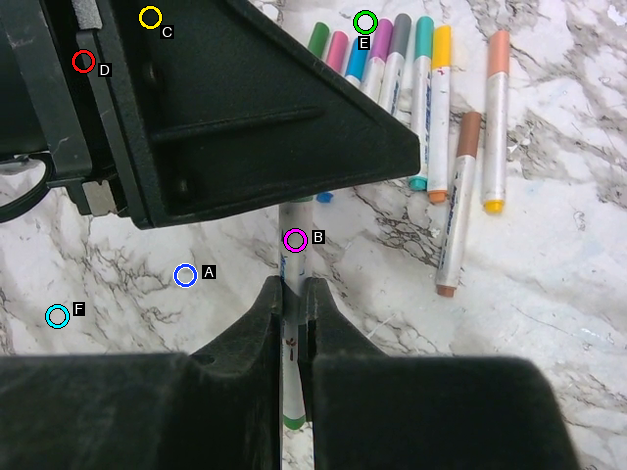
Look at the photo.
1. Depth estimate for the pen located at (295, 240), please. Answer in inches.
5.5 inches
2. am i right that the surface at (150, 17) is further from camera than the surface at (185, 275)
No
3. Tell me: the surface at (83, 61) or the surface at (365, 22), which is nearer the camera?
The surface at (83, 61)
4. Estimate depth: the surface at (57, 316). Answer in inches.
12.7 inches
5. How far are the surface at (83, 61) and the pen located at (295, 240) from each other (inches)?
3.2 inches
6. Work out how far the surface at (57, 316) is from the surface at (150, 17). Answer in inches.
12.3 inches
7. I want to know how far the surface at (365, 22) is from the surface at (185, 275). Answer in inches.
9.3 inches
